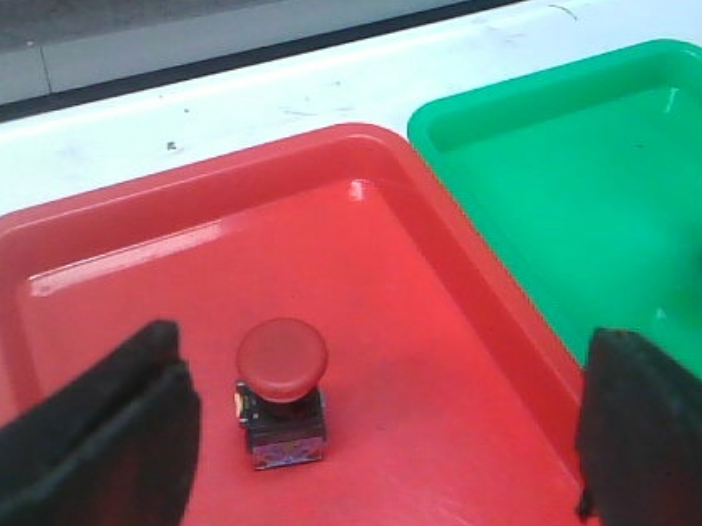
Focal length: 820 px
The nearer to the camera, of the spot at pixel 516,498 and the spot at pixel 597,76, is the spot at pixel 516,498.
The segment joining the spot at pixel 183,87 and the spot at pixel 560,263 has a length of 11.3 in.
The z-distance from the camera to the spot at pixel 560,263 is 19.3 in.
The distance between the lens and the spot at pixel 530,7 is 26.5 in.
The photo places the spot at pixel 550,252 at a depth of 19.5 in.
From where the picture was taken, the spot at pixel 183,87 is about 22.8 in away.
